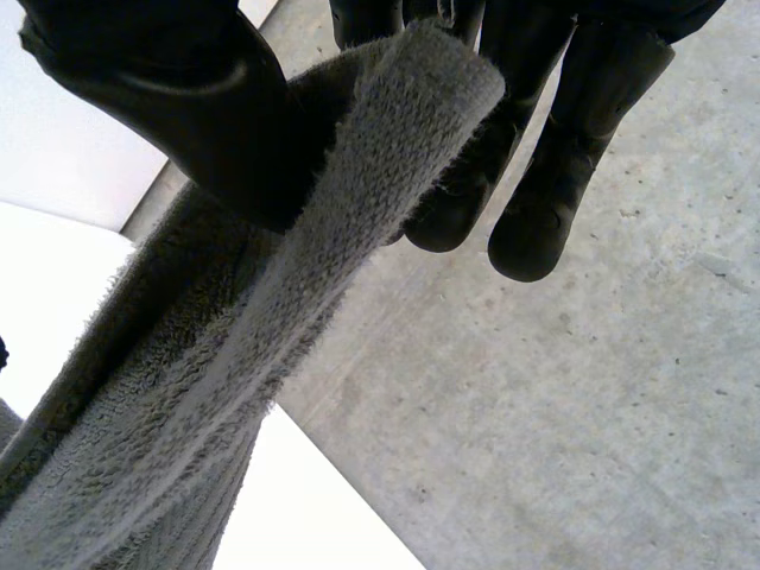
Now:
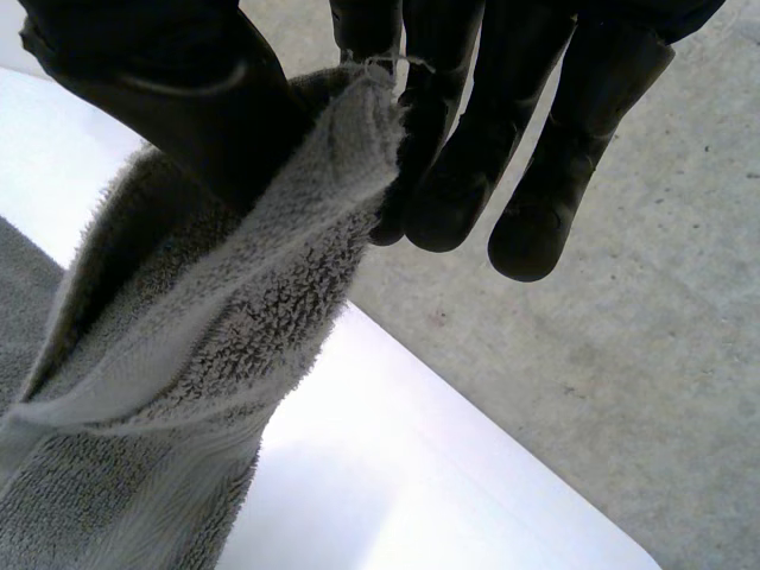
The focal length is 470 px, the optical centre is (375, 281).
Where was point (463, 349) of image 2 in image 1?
[442, 531]
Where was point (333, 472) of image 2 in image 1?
out of view
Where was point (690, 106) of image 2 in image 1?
[660, 320]
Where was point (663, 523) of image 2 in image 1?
out of view
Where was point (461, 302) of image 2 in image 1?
[442, 480]
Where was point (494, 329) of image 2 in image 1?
[474, 513]
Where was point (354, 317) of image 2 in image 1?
[334, 485]
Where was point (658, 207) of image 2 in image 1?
[634, 410]
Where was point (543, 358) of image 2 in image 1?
[522, 551]
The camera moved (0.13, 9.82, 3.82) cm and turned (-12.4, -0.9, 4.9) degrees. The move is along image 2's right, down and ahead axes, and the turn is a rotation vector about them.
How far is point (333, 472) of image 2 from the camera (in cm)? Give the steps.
Same point in image 1: out of view, so can't triangulate
Depth by eye ≈ 46.3 cm
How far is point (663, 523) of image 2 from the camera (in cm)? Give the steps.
Same point in image 1: out of view, so can't triangulate
Depth by eye ≈ 61.2 cm
